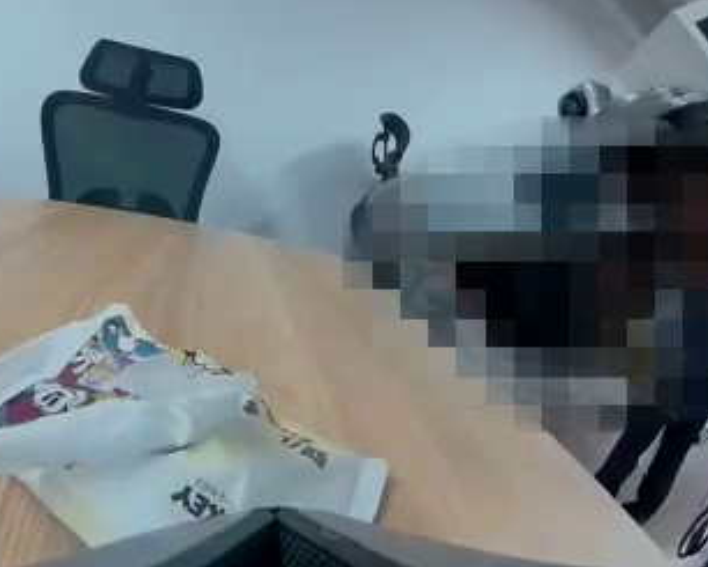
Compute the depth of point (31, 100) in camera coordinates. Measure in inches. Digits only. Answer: 38.5
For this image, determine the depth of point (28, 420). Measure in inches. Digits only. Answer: 3.3
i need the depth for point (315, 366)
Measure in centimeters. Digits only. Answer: 27.3
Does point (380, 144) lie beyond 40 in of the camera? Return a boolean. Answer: True
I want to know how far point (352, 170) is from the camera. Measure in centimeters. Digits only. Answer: 159.0
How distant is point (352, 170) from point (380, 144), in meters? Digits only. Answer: 0.234
